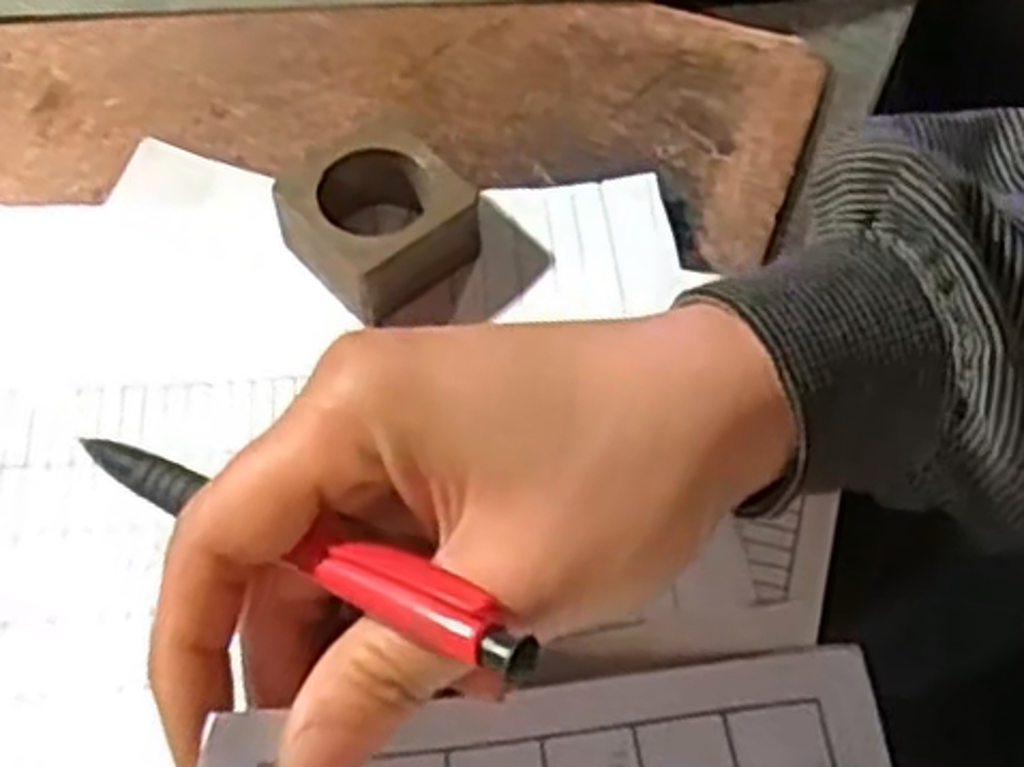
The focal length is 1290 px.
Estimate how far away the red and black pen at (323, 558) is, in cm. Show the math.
Opposite edges: (85, 439), (532, 671)
Actual size parallel to the image plane ≈ 10.1 cm
Apparent size = √((532 - 85)² + (671 - 439)²) = 504 px
Depth = focal length × actual size / apparent size = 1290 × 10.1 / 504 = 25.9 cm
